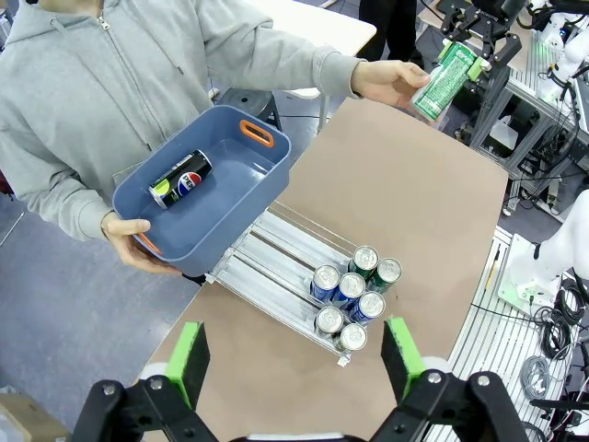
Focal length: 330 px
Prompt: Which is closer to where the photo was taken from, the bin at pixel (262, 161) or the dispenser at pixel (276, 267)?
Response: the bin

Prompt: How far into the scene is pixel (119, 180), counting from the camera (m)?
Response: 0.580 metres

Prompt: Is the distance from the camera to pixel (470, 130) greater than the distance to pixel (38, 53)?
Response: yep

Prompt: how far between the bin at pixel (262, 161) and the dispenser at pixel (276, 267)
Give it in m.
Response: 0.274 metres

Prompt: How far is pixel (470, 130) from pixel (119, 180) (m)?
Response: 2.222 metres

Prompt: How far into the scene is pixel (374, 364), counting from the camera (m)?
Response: 0.693 metres

